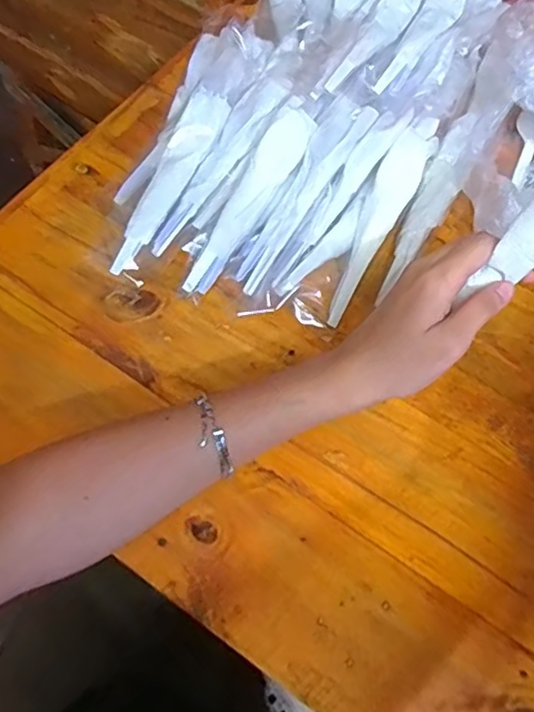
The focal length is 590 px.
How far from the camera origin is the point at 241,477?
38.4 cm

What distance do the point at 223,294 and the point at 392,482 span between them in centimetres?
16.8

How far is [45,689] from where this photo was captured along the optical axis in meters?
0.519

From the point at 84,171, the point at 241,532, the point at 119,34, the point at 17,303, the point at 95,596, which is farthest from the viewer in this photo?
the point at 119,34

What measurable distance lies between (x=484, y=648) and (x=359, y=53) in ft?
1.369

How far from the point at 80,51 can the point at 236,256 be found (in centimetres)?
67.0

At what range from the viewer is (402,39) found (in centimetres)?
46.7

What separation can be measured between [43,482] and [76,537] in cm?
3.3

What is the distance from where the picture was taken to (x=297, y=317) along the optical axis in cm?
42.0

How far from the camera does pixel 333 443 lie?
39.0 centimetres

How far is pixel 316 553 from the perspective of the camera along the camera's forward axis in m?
0.370

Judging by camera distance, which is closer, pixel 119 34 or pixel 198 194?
pixel 198 194

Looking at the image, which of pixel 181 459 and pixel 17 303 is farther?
pixel 17 303

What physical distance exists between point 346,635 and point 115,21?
0.782 metres

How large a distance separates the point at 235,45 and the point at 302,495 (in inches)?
13.63

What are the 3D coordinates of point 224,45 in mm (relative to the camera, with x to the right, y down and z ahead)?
(-36, -254, 454)

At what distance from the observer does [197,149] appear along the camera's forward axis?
1.426 ft

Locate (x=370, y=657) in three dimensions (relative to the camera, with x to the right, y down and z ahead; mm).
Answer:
(57, 161, 355)

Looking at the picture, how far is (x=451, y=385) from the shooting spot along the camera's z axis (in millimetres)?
408

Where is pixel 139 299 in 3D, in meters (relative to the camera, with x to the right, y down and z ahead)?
(-0.089, -0.042, 0.421)

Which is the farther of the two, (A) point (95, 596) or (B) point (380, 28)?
(A) point (95, 596)

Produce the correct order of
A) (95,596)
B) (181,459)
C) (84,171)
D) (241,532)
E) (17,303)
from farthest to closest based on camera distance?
1. (95,596)
2. (84,171)
3. (17,303)
4. (241,532)
5. (181,459)

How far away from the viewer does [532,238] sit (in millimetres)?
319
